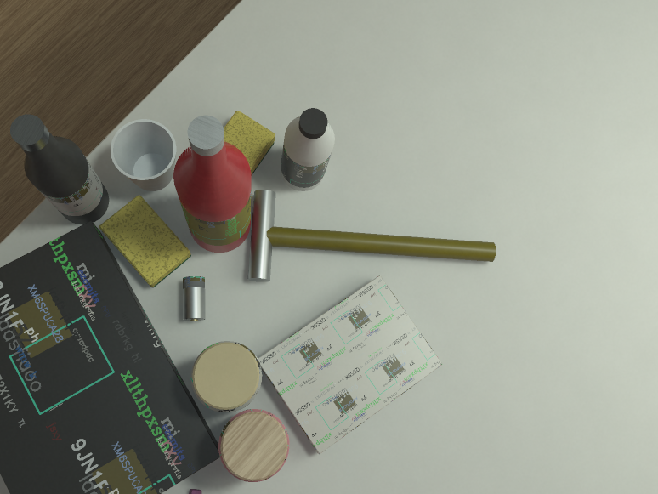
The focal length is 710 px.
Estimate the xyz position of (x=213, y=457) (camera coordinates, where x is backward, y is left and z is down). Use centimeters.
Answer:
(-77.4, 12.5, 22.7)

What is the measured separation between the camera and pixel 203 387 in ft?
2.385

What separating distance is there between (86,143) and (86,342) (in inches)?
31.61

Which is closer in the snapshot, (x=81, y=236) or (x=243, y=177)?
(x=243, y=177)

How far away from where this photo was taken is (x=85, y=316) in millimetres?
791

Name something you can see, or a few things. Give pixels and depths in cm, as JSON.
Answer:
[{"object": "bottle", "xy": [307, 150], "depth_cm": 78.4}, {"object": "sponge", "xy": [145, 241], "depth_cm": 84.6}, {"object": "box", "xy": [348, 364], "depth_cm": 83.7}]

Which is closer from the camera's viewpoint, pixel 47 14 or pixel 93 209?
pixel 93 209

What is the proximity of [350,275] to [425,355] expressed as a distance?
13.5cm

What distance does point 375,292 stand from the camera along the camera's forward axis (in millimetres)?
859

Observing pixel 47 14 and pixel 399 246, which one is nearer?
pixel 399 246

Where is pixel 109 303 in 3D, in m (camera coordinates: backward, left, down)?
(-0.797, 0.245, 0.063)

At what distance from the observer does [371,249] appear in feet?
2.879

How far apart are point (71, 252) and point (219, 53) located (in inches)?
12.81

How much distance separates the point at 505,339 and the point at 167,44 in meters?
0.973

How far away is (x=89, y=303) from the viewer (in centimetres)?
79.5

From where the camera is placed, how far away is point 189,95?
918 millimetres

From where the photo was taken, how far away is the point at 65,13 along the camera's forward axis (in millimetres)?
1108

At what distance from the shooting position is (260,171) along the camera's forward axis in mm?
906
